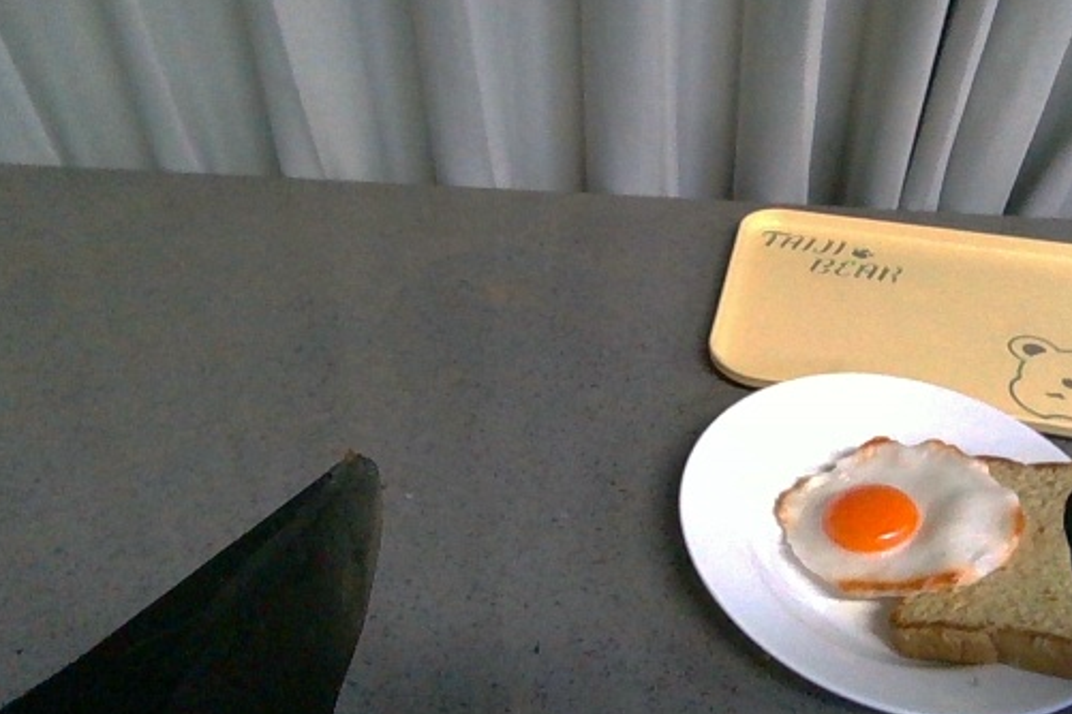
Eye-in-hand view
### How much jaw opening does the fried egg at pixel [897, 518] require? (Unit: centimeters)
Somewhere near 10.5 centimeters.

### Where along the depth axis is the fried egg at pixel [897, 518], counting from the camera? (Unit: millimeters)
Approximately 387 millimeters.

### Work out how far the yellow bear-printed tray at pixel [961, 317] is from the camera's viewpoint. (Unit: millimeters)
About 580 millimeters.

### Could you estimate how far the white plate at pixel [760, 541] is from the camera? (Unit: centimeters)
Close to 40.0 centimeters.

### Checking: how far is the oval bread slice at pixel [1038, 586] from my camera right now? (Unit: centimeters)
About 33.8 centimeters from the camera.

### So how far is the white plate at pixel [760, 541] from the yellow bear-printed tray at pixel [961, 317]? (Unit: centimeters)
Around 26.4 centimeters.

